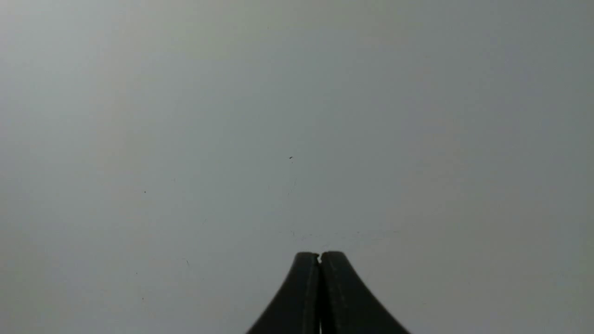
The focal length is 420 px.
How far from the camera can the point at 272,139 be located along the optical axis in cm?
59.0

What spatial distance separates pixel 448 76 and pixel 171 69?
0.377 m

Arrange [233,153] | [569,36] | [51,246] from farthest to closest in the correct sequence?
[51,246] → [233,153] → [569,36]

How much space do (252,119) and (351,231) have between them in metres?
0.211

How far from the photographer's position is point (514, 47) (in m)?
0.515

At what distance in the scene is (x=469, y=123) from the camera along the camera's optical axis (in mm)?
540

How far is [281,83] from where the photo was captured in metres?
0.570

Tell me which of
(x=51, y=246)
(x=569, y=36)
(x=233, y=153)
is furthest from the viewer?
(x=51, y=246)

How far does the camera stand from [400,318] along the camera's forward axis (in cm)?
60.6

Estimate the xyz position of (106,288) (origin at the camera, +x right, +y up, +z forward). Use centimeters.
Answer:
(-32.8, -18.8, 69.7)

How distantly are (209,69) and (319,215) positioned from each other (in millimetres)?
256

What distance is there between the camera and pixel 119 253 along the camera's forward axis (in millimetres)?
682

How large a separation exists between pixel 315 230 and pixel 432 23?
0.316 metres

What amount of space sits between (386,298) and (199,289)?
0.952 ft

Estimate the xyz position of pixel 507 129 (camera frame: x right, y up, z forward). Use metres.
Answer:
(0.254, 0.057, 0.534)

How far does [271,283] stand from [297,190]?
0.508 ft

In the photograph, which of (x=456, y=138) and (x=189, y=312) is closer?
(x=456, y=138)

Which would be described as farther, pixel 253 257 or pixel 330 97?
pixel 253 257

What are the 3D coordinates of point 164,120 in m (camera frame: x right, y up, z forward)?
(-0.207, 0.079, 0.616)

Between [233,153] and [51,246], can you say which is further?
[51,246]

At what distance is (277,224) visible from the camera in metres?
0.620

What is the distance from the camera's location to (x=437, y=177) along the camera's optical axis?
556 mm

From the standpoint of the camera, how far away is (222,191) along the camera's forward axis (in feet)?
2.049
